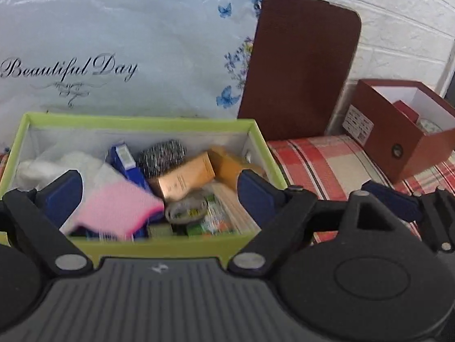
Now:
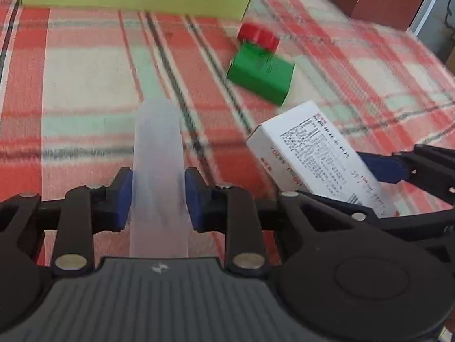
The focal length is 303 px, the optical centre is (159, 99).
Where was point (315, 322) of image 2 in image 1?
on the gripper
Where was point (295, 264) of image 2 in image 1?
on the gripper
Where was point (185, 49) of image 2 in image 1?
hidden
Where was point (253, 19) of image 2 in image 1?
hidden
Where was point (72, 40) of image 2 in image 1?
hidden
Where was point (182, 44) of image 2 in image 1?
hidden
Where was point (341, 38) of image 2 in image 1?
hidden
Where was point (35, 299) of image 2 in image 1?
on the gripper
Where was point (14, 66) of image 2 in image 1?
out of view
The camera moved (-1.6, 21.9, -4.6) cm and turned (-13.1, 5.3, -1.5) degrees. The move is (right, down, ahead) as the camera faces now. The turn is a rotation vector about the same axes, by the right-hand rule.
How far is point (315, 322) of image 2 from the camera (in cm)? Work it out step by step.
Match in image 1: it moves with the camera, so can't triangulate
Depth by eye ≈ 3.9 cm
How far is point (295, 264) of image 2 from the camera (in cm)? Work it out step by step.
Match in image 1: it moves with the camera, so can't triangulate
Depth by eye ≈ 5.5 cm
